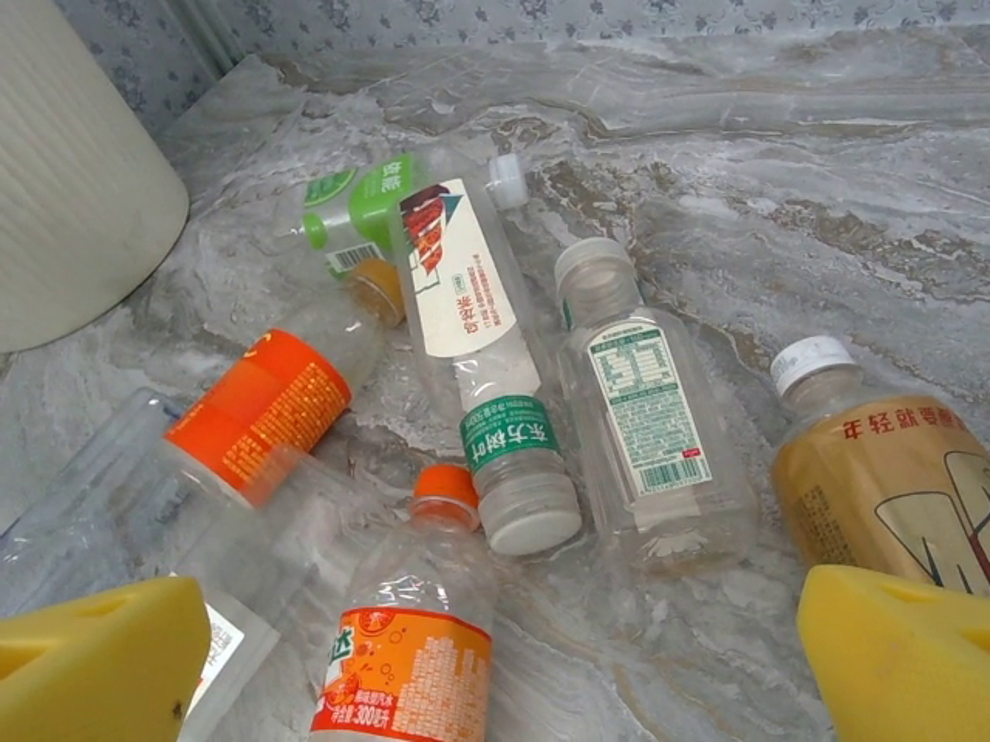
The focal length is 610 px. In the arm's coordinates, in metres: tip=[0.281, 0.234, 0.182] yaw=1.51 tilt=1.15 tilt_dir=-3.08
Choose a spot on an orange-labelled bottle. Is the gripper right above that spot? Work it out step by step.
Orange-labelled bottle: at (406, 657)
Where the gripper would land: below the picture
Offset right in the picture ~ -0.065 m
Offset up in the picture ~ 0.023 m
Picture right, in the arm's axes = (cos(yaw), sin(yaw)) = (cos(1.51), sin(1.51)) = (0.061, 0.998)
Picture up, in the arm's axes = (-sin(yaw), cos(yaw)) = (-0.998, 0.061)
Move = offset right * picture right + offset up * picture up = -0.065 * (0.061, 0.998) + 0.023 * (-0.998, 0.061) = (-0.027, -0.063) m
Goal = tip + move = (0.281, 0.234) + (-0.027, -0.063) = (0.254, 0.171) m
Distance to move = sqrt((-0.027)**2 + (-0.063)**2) = 0.069 m
Lined up (within 0.02 m)? 0.069 >= 0.02, so no
